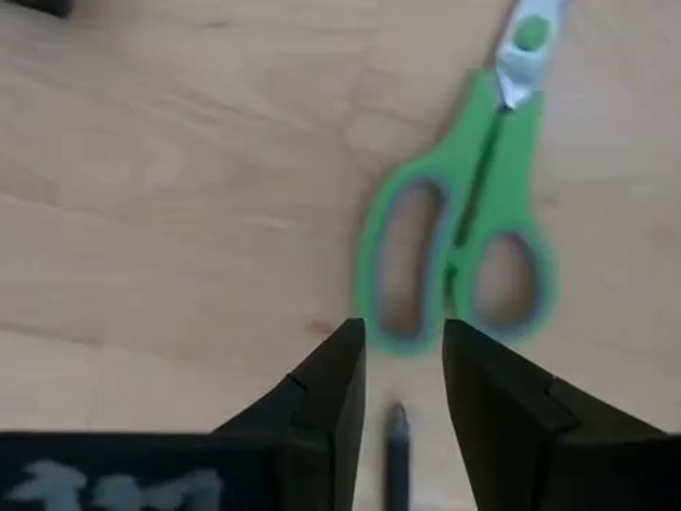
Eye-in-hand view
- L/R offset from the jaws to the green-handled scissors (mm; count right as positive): +31
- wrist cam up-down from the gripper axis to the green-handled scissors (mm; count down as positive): -29
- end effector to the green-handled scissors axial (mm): 63
